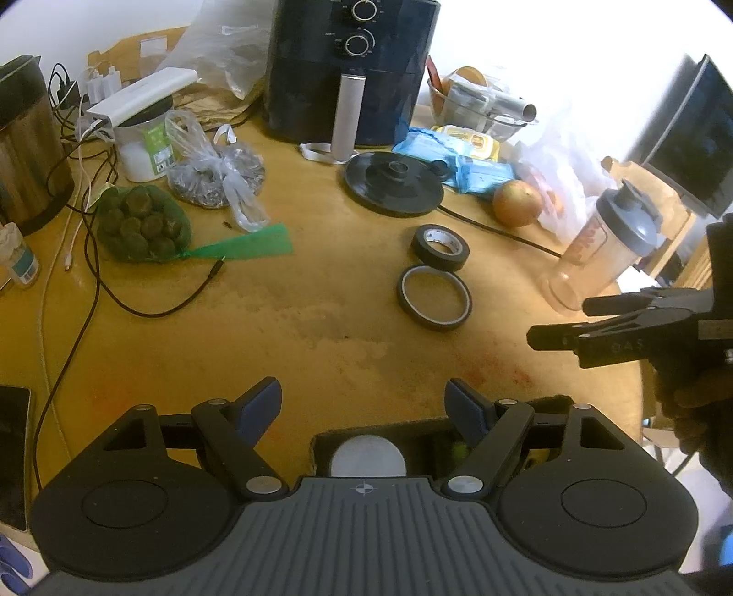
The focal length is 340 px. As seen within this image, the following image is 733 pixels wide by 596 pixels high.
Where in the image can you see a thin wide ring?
(434,298)

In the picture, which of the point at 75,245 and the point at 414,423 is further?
the point at 75,245

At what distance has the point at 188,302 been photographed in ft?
0.997

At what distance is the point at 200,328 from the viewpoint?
0.293 meters

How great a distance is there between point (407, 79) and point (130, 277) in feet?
1.431

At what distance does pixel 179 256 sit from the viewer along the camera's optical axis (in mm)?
322

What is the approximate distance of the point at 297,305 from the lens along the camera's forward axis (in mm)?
325

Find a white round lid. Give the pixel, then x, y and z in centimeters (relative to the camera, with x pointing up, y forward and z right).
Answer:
(368,459), at (-9.4, 20.2, 0.2)

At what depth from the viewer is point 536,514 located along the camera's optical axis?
49 millimetres

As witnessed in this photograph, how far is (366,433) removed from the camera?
210 mm

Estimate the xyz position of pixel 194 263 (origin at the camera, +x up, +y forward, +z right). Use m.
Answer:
(0.048, 0.328, -0.179)

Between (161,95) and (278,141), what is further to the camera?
(278,141)

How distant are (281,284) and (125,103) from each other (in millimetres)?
300

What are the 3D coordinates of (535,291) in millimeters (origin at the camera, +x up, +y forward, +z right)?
(22, 400, 217)

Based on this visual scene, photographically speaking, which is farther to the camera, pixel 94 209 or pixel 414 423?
pixel 94 209

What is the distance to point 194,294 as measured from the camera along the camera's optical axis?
1.005ft

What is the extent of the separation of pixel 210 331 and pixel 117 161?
1.197 ft

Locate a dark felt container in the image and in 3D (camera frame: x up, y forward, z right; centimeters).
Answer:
(390,431), at (-7.9, 21.2, 1.6)

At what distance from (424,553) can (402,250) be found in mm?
362

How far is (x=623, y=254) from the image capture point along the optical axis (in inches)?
11.35
